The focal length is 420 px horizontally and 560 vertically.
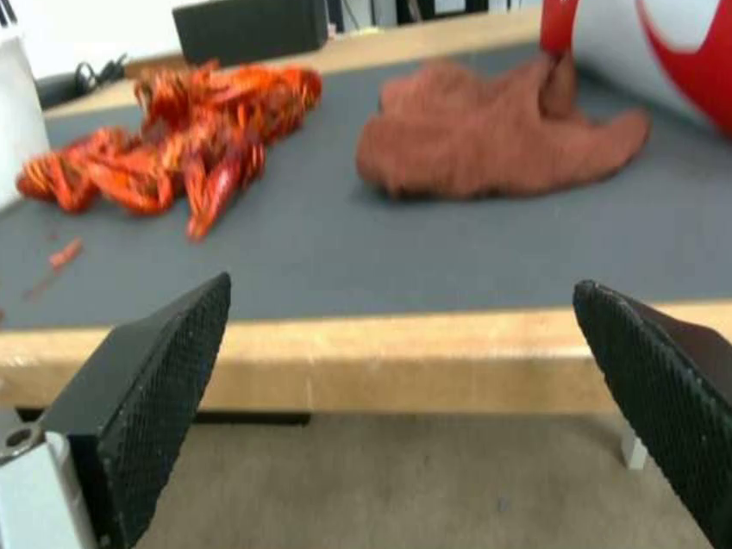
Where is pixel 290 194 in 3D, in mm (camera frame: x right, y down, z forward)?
(-52, -42, 294)

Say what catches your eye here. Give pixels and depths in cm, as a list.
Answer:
- towel [490, 127]: 25.4 cm

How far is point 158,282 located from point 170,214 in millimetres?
79

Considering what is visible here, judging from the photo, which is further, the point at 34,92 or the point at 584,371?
the point at 34,92

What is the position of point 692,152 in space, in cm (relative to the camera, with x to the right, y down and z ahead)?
(19.4, -5.4, 24.8)

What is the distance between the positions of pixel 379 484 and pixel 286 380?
0.912 metres

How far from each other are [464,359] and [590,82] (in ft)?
0.993

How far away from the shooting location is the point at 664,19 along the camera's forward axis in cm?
27.4

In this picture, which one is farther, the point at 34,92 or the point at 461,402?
the point at 34,92

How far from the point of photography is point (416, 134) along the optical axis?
0.276m

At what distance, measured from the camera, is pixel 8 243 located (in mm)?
310

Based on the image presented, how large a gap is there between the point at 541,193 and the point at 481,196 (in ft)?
0.110

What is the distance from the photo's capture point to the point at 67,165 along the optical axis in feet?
1.090

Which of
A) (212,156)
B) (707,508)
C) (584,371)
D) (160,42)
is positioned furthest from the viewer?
(160,42)

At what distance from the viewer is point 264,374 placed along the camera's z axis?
0.180m

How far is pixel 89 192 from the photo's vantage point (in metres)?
0.328

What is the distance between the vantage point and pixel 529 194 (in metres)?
0.242

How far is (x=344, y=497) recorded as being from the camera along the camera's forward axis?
1010mm
